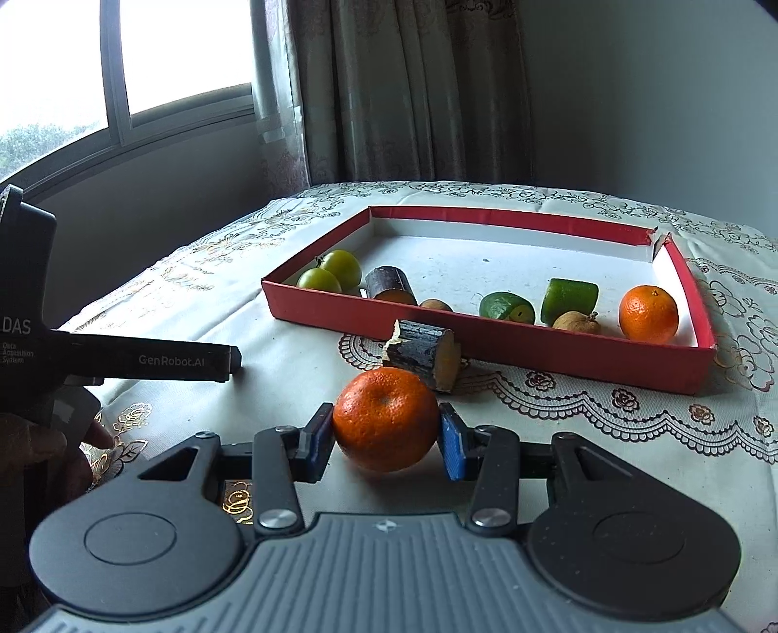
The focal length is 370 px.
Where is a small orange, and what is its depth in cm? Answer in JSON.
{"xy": [384, 416], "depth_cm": 12.0}
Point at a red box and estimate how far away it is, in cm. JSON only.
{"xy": [665, 368], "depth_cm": 15.7}
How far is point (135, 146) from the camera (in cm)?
66.3
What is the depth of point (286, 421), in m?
0.192
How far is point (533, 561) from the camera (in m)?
0.044
